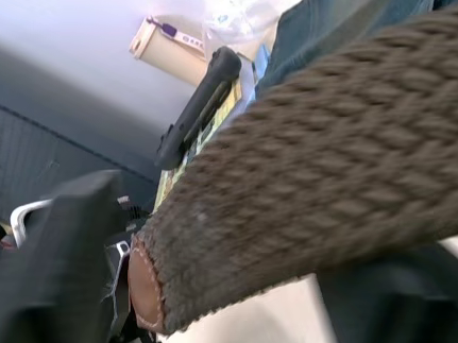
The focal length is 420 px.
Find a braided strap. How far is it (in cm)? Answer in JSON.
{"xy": [334, 168], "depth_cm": 6.2}
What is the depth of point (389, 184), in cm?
6.0
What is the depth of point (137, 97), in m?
1.043
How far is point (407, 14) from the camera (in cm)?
33.4
